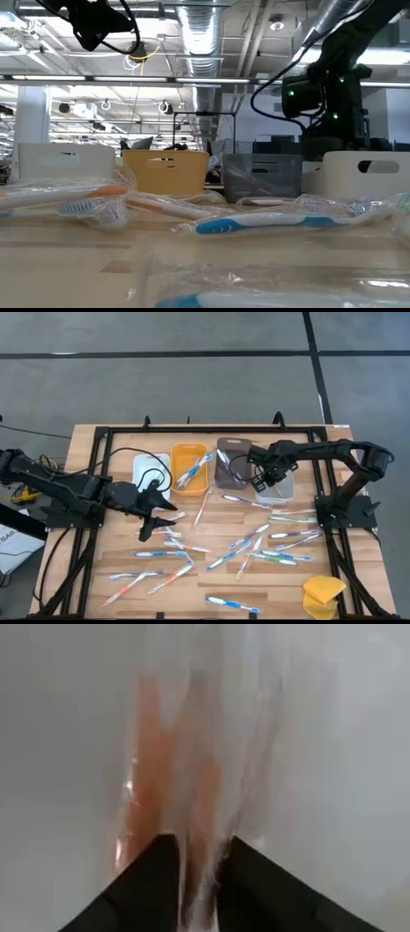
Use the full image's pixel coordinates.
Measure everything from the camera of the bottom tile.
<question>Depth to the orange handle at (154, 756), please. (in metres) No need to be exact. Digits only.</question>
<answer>0.11</answer>
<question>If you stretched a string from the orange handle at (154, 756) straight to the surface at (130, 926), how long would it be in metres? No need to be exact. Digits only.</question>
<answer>0.05</answer>
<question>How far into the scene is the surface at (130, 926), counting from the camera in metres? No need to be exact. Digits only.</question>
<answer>0.06</answer>
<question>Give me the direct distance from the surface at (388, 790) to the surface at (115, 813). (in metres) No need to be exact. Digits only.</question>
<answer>0.07</answer>
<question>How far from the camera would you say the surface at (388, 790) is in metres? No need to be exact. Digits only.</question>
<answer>0.13</answer>
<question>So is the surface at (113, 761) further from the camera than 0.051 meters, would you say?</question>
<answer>yep</answer>
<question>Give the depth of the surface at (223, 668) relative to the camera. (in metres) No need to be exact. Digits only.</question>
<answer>0.11</answer>
